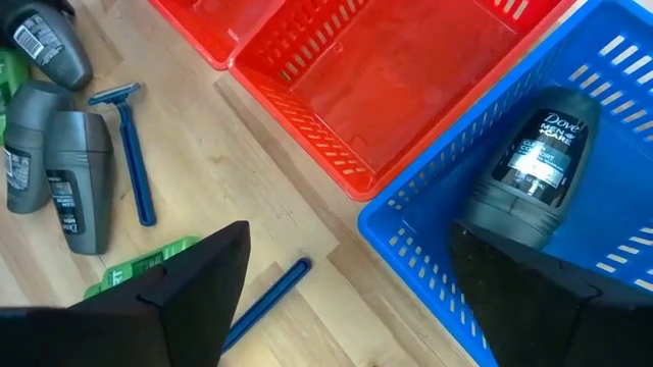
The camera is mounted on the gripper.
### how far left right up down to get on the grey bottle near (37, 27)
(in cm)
24.5 left, 8.0 up

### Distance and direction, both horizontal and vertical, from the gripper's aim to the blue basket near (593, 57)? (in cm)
11.9 right, 5.6 up

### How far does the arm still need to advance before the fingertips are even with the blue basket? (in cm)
7.4

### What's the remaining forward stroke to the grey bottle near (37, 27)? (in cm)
20.0

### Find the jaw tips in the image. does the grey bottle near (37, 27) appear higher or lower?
higher

